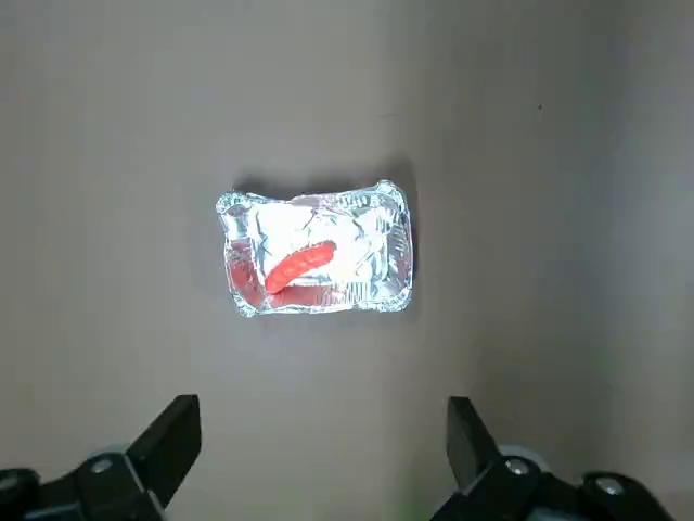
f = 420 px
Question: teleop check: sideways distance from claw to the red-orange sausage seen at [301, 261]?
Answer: 5.7 cm to the left

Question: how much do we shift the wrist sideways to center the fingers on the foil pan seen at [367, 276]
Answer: 2.5 cm to the right

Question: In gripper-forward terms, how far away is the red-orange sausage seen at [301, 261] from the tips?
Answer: ~37.9 cm

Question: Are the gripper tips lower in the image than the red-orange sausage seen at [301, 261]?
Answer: yes

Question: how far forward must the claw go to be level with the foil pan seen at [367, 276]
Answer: ~38.7 cm

